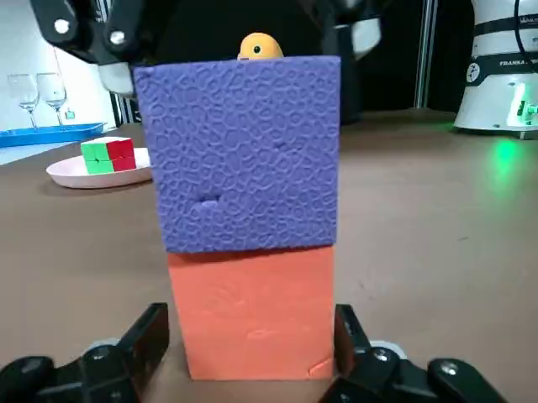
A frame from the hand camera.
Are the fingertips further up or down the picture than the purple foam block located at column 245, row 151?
In the picture, the fingertips appear further down.
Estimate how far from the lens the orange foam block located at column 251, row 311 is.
About 12.8 cm from the camera.
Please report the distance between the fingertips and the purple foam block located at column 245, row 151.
8.4 cm, roughly.
